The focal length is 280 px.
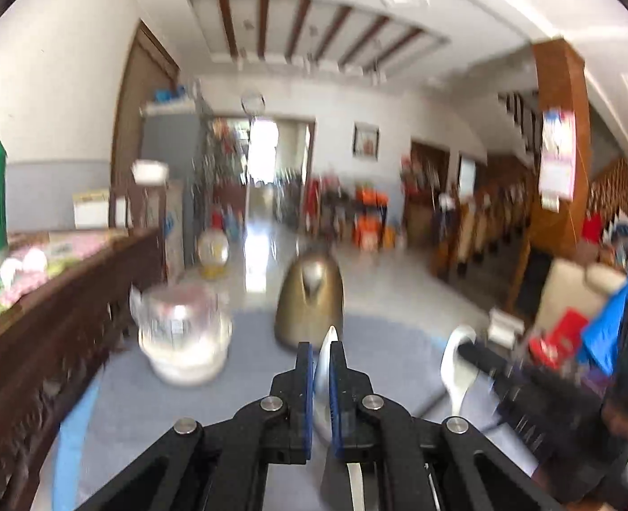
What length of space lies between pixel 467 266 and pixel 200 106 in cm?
360.0

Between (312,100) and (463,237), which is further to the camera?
(312,100)

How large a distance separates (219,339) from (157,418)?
0.178 meters

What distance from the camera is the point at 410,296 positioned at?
2.569m

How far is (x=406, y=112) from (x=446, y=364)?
534.8cm

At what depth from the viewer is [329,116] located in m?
4.279

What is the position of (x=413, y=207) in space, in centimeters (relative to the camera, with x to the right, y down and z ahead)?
(184.3, -91.1, 485.7)

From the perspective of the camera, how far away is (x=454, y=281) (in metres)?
2.886

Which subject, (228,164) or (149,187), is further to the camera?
(228,164)

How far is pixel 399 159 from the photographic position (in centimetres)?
472.7

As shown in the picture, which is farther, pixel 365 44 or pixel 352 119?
pixel 352 119

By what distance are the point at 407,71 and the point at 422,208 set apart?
2.506 metres

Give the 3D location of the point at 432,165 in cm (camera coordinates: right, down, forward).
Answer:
(231.4, -181.1, 489.3)

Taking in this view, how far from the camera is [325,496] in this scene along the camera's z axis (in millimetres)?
248

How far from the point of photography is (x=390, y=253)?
4205mm

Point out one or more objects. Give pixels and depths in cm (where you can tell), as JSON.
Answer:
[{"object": "dark carved wooden sideboard", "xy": [48, 321]}, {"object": "gold kettle", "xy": [309, 305], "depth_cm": 52.7}, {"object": "white spoon", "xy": [325, 361]}]

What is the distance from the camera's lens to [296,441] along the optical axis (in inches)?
2.54

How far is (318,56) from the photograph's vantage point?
3054 mm
